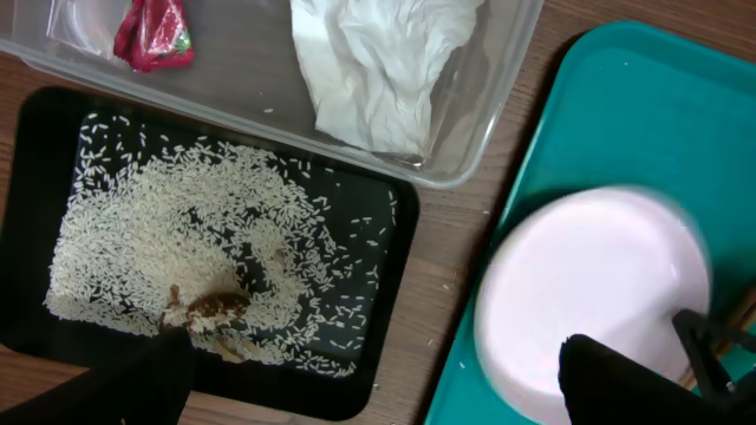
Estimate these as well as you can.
### how far left right up down to get on the red wrapper
left by 0.154m / up by 0.063m

### Would the gripper still be short of the red wrapper after advancing 0.44m in the direction it points? (yes/no)
no

### Starting from the current fingertip position, how should the arm move in the gripper frame to reach the teal tray seen at [646, 125]?
right by 0.209m / up by 0.003m / forward by 0.227m

### From this vantage point, how far off is the black tray seen at [279, 387]?
approximately 0.315m

### What two moves in the plane perpendicular to the gripper's axis would put the TCP in line with the black tray seen at [279, 387]?
left by 0.082m / down by 0.196m

